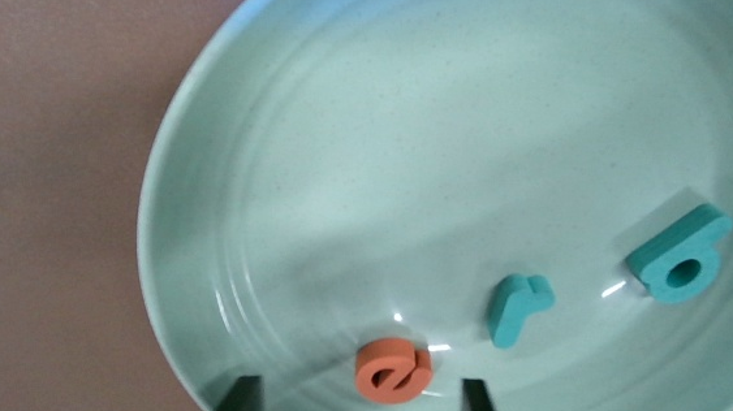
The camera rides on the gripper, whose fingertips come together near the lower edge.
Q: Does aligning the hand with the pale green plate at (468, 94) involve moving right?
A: yes
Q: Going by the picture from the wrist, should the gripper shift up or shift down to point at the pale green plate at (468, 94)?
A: up
